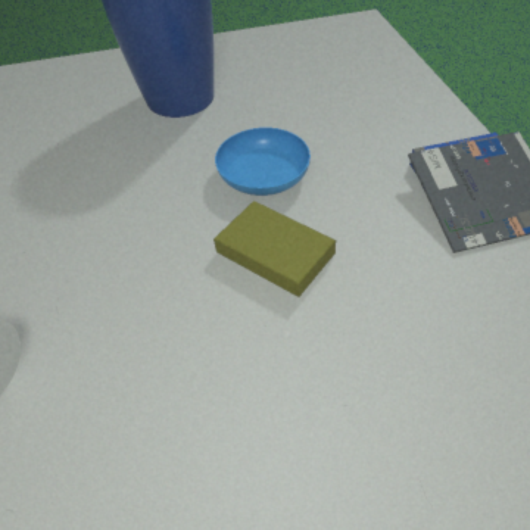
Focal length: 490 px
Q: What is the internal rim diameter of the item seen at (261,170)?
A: 79 mm
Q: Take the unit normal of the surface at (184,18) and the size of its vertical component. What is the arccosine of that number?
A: 87 degrees
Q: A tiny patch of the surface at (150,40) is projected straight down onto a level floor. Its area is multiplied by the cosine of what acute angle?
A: 85 degrees
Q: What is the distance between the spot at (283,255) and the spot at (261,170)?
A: 113 mm
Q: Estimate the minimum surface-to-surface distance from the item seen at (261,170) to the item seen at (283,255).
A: 11 mm
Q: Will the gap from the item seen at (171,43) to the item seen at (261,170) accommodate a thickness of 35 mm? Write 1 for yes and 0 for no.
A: 1
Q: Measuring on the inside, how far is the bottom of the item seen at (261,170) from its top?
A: 16 mm
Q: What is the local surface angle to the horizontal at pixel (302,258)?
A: 0 degrees
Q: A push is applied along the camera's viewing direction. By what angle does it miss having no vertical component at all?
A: 51 degrees
